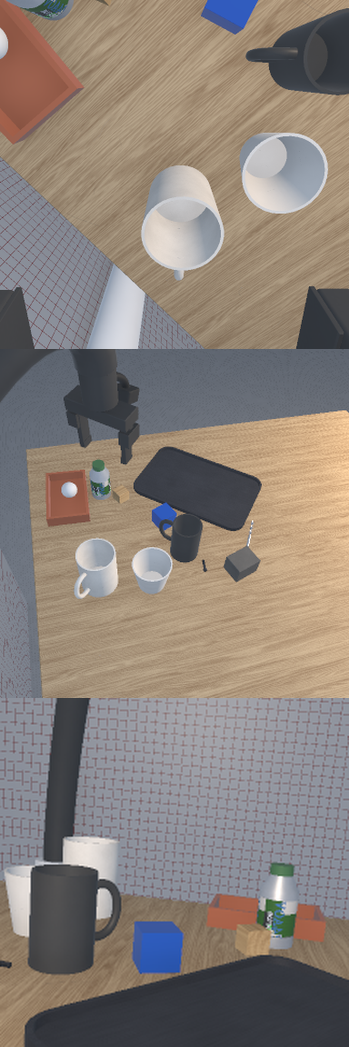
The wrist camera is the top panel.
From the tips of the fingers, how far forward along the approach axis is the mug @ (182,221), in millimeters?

293 mm

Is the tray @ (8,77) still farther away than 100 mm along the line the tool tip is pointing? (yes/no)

yes

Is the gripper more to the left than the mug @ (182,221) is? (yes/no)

yes

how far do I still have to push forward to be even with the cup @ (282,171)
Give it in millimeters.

289 mm

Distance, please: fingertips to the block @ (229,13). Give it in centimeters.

29.4 cm

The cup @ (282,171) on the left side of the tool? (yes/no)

no

